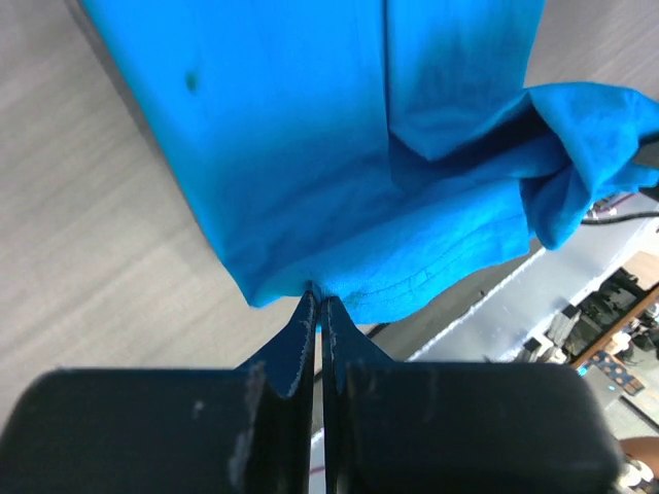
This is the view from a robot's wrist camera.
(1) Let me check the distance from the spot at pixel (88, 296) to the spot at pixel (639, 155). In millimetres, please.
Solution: 293
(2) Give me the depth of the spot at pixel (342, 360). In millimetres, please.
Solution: 84
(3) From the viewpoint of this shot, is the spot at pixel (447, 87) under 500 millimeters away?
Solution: Yes.
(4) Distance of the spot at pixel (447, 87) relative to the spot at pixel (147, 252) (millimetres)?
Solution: 187
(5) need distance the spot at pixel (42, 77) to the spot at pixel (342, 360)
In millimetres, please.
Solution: 132
